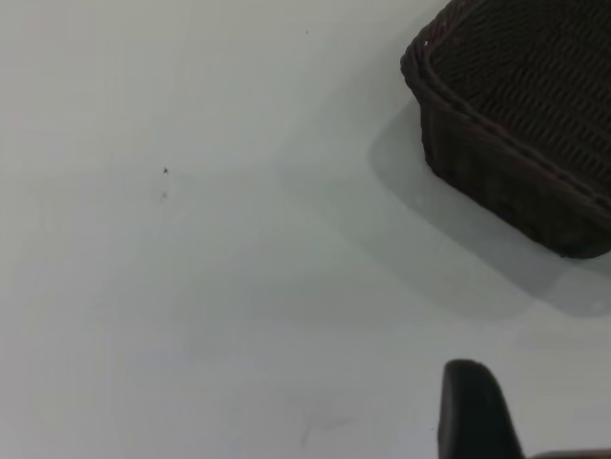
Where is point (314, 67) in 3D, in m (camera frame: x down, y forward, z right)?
(-0.125, 0.547, 0.007)

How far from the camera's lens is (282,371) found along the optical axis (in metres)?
0.433

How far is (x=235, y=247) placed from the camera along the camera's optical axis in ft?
1.556

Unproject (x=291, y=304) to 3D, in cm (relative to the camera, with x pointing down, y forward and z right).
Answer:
(4.9, 45.4, -0.9)

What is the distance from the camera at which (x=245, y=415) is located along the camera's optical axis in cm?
42.0

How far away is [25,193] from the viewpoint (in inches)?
19.47

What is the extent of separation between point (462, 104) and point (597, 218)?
0.322 ft

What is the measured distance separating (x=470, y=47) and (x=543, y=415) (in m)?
0.240

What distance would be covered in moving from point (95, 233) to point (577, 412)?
329mm

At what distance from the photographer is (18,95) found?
1.755 feet

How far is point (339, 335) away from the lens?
44.4cm

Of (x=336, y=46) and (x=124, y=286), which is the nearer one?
(x=124, y=286)

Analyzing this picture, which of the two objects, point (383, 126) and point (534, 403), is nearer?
point (534, 403)

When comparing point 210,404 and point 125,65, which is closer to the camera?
point 210,404

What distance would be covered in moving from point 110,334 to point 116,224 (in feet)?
0.260

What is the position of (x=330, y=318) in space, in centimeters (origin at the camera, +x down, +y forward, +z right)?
(5.7, 44.9, 1.6)

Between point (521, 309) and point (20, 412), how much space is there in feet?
1.034

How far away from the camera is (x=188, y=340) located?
0.443m

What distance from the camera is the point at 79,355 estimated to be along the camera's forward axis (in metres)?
0.439

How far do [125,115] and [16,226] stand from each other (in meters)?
0.112

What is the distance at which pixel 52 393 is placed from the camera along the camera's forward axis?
428 mm
